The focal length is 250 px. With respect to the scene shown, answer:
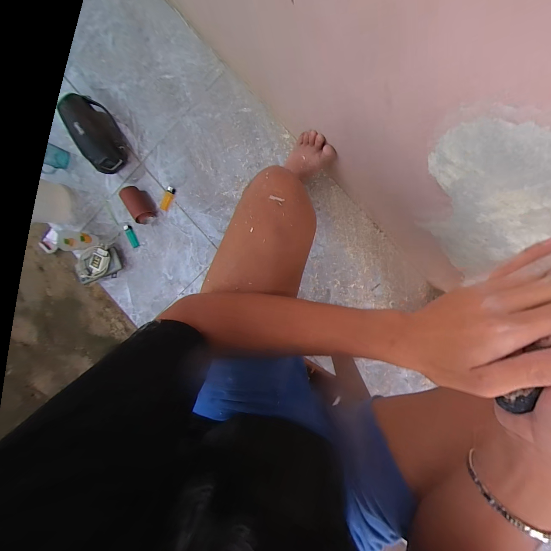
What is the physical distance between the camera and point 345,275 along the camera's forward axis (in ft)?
2.530

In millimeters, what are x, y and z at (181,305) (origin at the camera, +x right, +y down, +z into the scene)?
(-105, 34, 282)

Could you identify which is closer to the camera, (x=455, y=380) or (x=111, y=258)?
(x=455, y=380)

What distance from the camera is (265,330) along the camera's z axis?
0.264 metres

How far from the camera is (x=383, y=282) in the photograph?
2.493 feet

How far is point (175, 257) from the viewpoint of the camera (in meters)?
0.835

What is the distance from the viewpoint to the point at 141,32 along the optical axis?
2.601ft

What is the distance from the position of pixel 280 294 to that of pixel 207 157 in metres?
0.658

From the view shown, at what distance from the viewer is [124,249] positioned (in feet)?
2.844

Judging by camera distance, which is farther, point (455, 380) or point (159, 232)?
point (159, 232)

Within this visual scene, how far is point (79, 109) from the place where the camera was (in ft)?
2.495

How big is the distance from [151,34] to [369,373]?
1.265m

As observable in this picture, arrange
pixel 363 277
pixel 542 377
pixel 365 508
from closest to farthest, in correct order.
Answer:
pixel 542 377
pixel 365 508
pixel 363 277

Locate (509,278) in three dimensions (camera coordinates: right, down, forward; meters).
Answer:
(0.193, 0.003, 0.207)

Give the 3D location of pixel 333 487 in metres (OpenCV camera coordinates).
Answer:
(0.073, 0.268, 0.316)

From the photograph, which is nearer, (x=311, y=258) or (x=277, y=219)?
(x=277, y=219)

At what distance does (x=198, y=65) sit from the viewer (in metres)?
0.782

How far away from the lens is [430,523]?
290 mm

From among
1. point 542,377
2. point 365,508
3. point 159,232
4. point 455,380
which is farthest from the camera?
point 159,232

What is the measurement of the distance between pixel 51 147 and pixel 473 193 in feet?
3.950

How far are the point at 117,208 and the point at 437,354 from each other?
3.199ft

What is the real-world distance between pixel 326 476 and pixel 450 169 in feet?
1.411

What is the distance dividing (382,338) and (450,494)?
0.195 m
